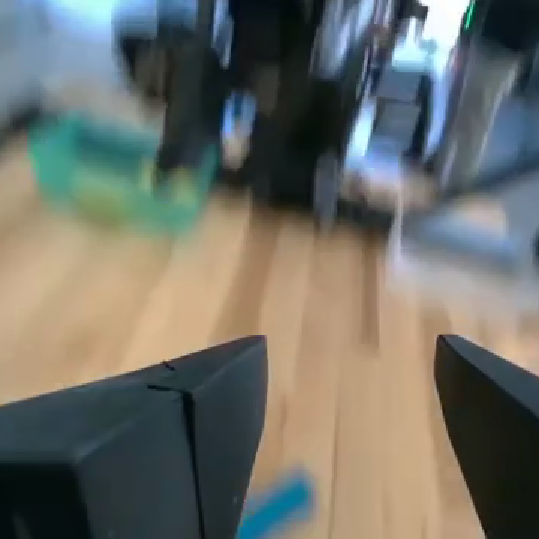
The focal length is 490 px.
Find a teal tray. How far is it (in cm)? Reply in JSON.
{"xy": [87, 172], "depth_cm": 52.9}
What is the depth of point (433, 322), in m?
0.570
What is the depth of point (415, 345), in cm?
53.4
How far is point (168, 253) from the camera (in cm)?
53.9
